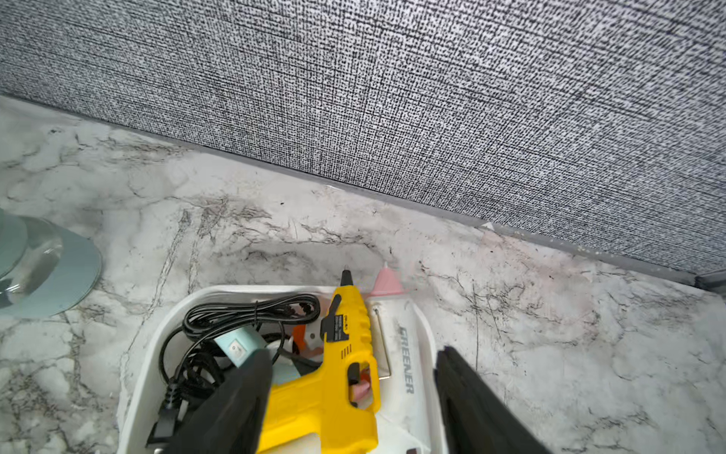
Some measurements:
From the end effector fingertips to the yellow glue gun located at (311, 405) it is 3.7 inches.
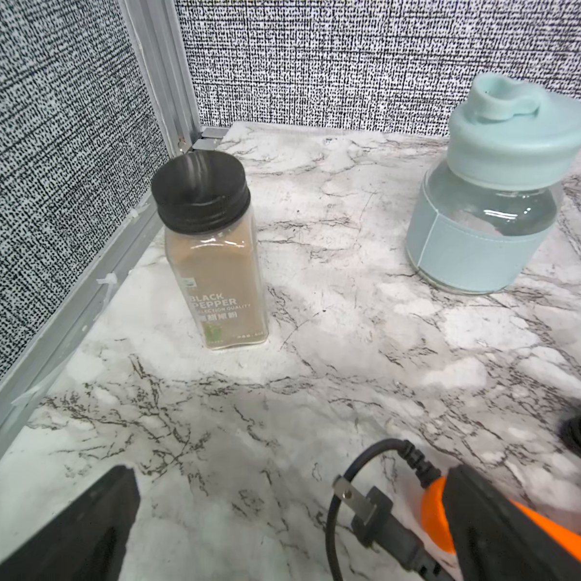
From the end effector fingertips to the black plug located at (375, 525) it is 2.2 inches.
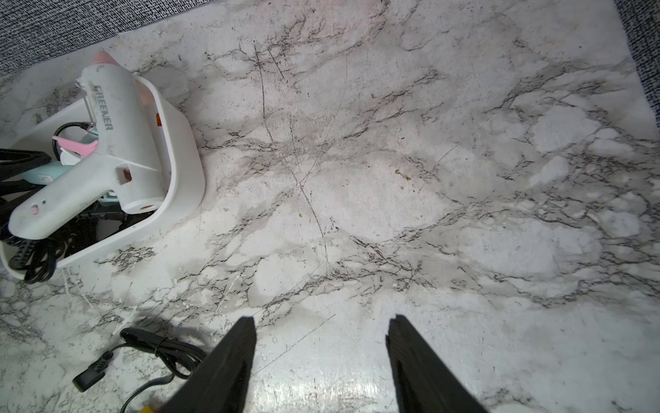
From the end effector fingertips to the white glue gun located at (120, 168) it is 9.3 inches.
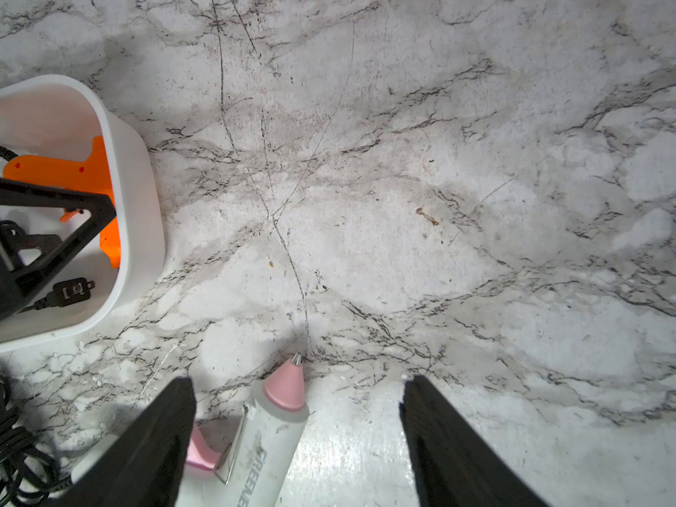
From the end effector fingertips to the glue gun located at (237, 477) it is 6.1 inches.
